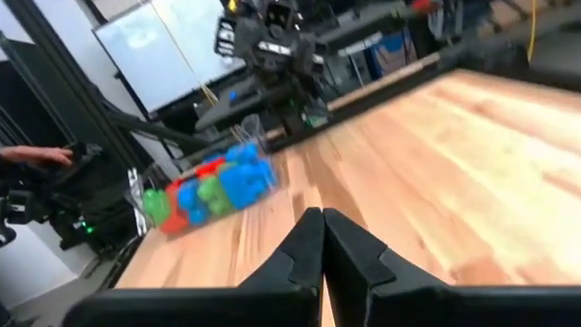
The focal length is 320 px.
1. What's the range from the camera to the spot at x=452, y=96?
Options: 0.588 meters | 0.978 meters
0.588 meters
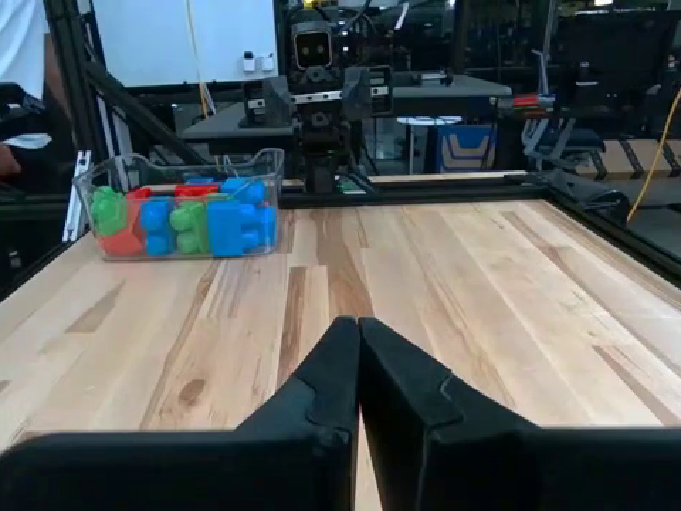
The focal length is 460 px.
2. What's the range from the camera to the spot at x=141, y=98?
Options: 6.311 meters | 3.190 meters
3.190 meters
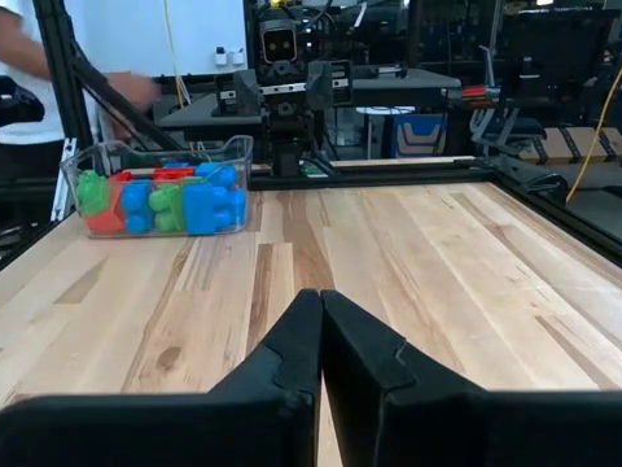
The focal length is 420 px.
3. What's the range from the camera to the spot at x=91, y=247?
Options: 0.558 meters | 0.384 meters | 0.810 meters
0.558 meters
